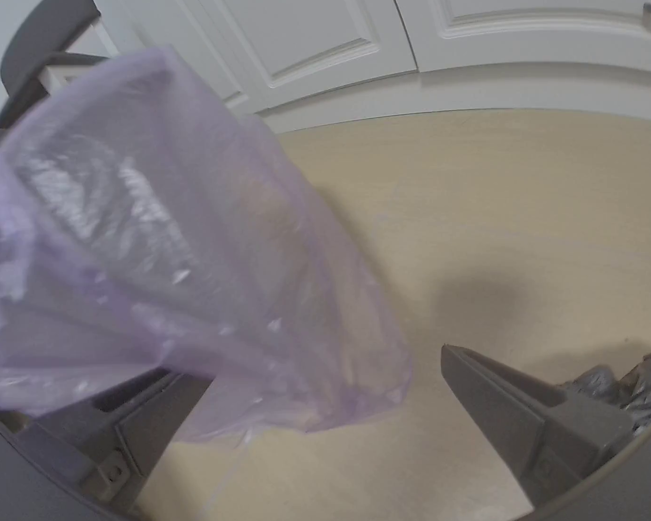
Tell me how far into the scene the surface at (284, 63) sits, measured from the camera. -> 16.3 in
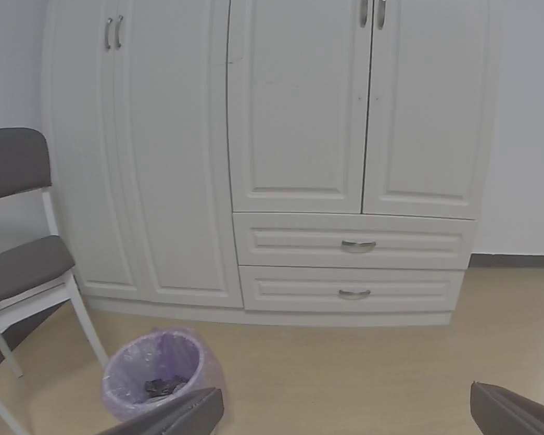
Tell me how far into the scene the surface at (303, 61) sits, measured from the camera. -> 28.0 in
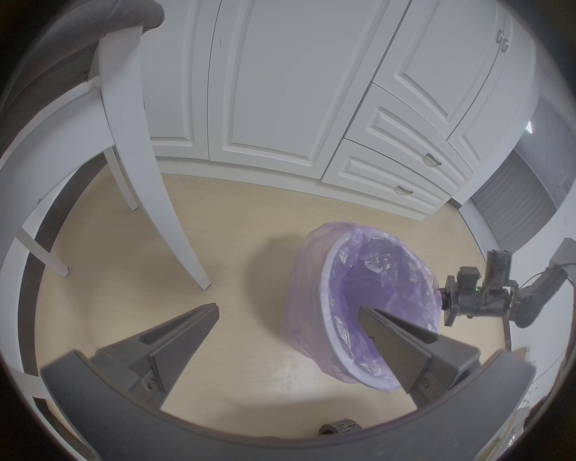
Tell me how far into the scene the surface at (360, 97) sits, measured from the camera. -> 12.4 in
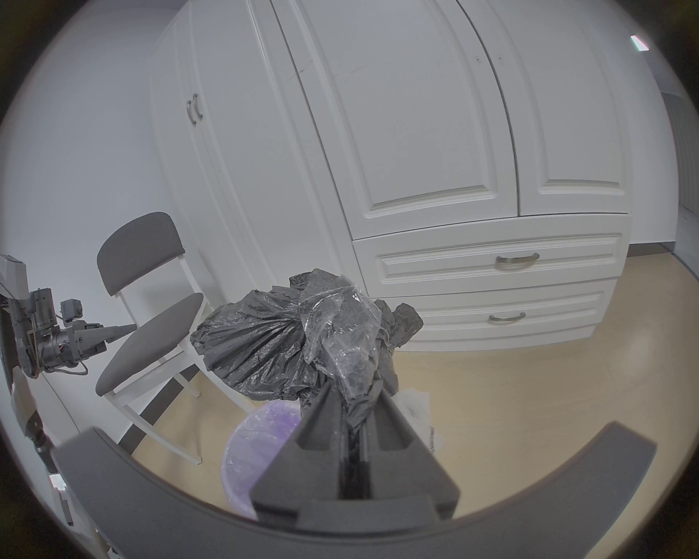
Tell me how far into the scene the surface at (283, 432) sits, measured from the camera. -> 13.3 in
